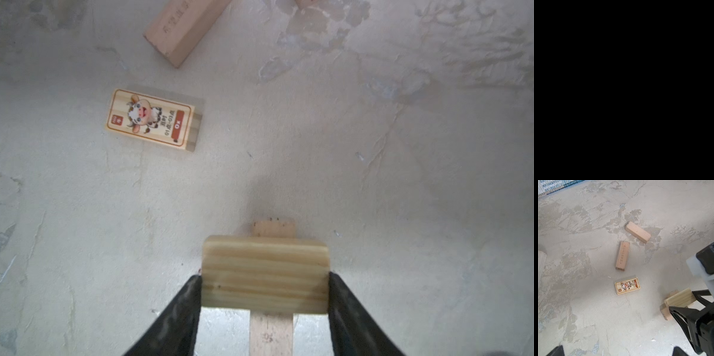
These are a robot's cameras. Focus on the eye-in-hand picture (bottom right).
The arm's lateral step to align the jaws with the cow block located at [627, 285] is 2.6 cm to the right.
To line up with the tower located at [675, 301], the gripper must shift right.
